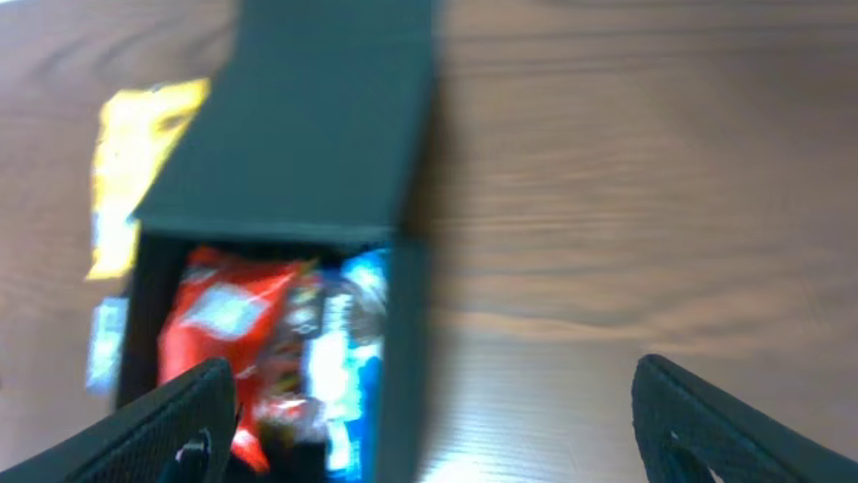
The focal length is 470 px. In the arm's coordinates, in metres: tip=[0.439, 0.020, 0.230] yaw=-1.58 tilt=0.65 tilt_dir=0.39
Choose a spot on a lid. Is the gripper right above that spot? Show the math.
Lid: pixel (292, 161)
Where the gripper would land: (526, 326)
Offset right in the image: about -0.150 m
Offset up in the image: about 0.111 m
Image right, in the arm's axes = (cos(yaw), sin(yaw)) = (cos(-1.58), sin(-1.58)) = (-0.009, -1.000)
Image up, in the arm's axes = (-sin(yaw), cos(yaw)) = (1.000, -0.009)
Move = offset right * image right + offset up * image up = -0.150 * (-0.009, -1.000) + 0.111 * (1.000, -0.009) = (0.112, 0.149) m
Goal = tip + move = (0.439, 0.020) + (0.112, 0.149) = (0.551, 0.169) m
Length of the move = sqrt(0.112^2 + 0.149^2) = 0.186 m
Lined up (within 0.02 m)? 0.186 >= 0.02, so no
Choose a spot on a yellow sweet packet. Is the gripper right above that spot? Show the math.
Yellow sweet packet: pixel (145, 117)
Where the gripper would land: (526, 326)
Offset right in the image: about -0.325 m
Offset up in the image: about 0.176 m
Image right, in the arm's axes = (cos(yaw), sin(yaw)) = (cos(-1.58), sin(-1.58)) = (-0.009, -1.000)
Image up, in the arm's axes = (-sin(yaw), cos(yaw)) = (1.000, -0.009)
Move = offset right * image right + offset up * image up = -0.325 * (-0.009, -1.000) + 0.176 * (1.000, -0.009) = (0.179, 0.323) m
Goal = tip + move = (0.439, 0.020) + (0.179, 0.323) = (0.618, 0.343) m
Length of the move = sqrt(0.179^2 + 0.323^2) = 0.369 m
Lined up (within 0.02 m)? 0.369 >= 0.02, so no
